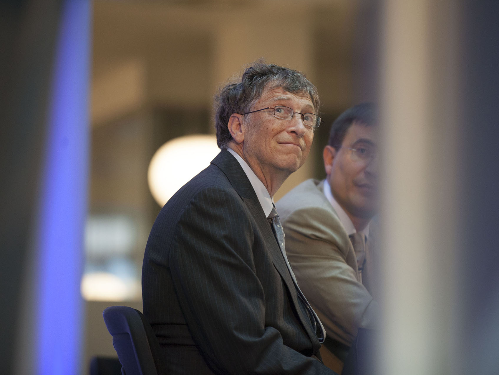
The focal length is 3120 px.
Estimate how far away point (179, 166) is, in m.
8.70
